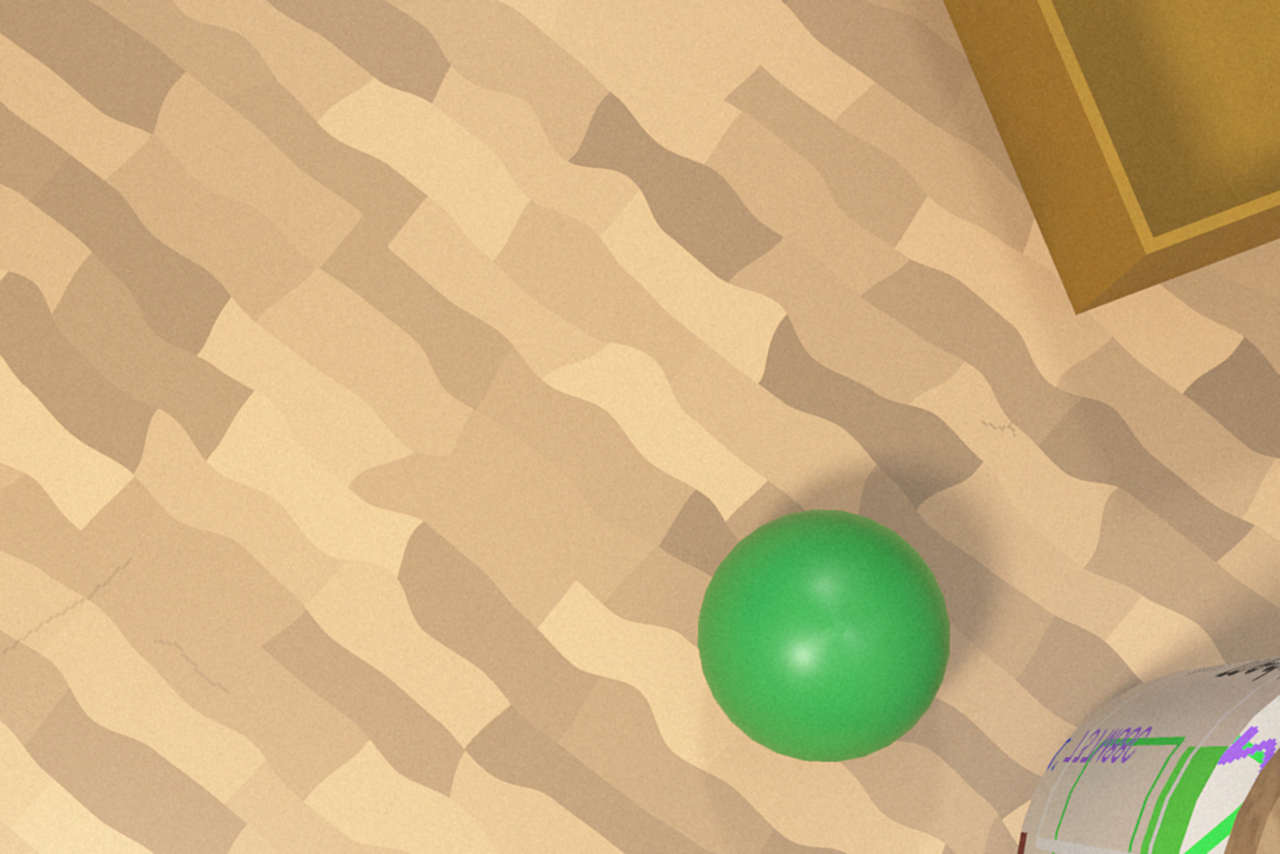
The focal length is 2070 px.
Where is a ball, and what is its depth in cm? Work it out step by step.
Position in the image: (824, 636)
Edges: (698, 635), (949, 635)
Span in the image = 949 − 698 = 251 px
True span ≈ 3.9 cm
Depth = focal length × true span / span in the image = 2070 × 3.9 / 251 = 32.2 cm
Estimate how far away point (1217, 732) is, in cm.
26.3
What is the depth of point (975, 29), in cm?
35.4
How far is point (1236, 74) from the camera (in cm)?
36.2
